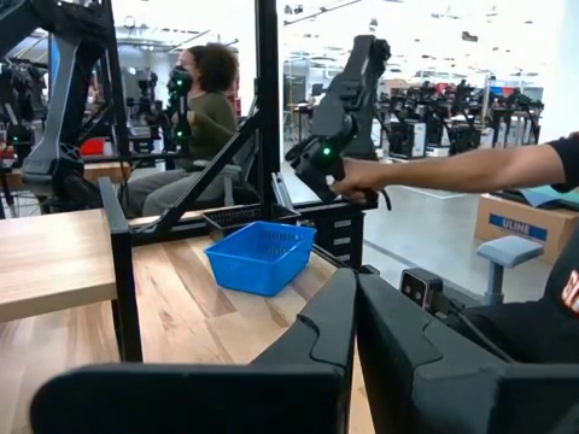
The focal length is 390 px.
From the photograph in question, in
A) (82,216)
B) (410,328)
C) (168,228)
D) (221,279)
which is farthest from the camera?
(168,228)

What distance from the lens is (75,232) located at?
365 millimetres

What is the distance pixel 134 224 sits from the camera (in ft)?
2.579

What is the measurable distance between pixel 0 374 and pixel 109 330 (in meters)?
0.102

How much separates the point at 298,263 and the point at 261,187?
25.9cm

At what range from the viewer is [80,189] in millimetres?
685

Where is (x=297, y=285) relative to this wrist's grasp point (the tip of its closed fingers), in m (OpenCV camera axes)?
(-0.008, 0.080, 0.466)

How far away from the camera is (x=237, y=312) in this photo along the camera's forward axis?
0.504 metres

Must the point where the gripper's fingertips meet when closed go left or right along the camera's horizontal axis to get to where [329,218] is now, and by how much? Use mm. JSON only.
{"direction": "right", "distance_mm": 75}

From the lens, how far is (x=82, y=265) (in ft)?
0.975

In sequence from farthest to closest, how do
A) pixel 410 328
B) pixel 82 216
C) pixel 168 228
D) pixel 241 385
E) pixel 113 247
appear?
pixel 168 228 > pixel 82 216 > pixel 113 247 > pixel 410 328 > pixel 241 385

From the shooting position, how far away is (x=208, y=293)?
1.818 ft

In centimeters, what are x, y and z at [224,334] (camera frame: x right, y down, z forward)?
(-7.3, 13.6, 45.7)

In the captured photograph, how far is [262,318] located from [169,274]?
205mm

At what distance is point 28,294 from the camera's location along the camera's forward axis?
0.849 feet

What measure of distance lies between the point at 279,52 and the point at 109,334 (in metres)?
0.567

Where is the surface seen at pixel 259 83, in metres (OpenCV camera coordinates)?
(-0.055, -0.255, 0.756)

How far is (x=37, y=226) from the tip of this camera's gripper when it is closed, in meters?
0.376

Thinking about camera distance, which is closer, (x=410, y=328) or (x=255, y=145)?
(x=410, y=328)

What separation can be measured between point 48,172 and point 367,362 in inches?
27.06

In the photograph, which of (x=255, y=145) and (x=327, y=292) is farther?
(x=255, y=145)

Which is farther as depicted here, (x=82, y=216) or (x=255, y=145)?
(x=255, y=145)

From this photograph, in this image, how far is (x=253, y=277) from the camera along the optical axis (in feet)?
1.776

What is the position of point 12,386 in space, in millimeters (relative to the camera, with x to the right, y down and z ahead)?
(-261, 161, 390)

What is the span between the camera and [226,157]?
0.768 metres

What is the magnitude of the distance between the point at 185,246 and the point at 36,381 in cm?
35.8

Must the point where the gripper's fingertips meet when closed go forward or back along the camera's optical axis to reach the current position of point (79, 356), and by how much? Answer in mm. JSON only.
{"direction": "forward", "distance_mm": 320}
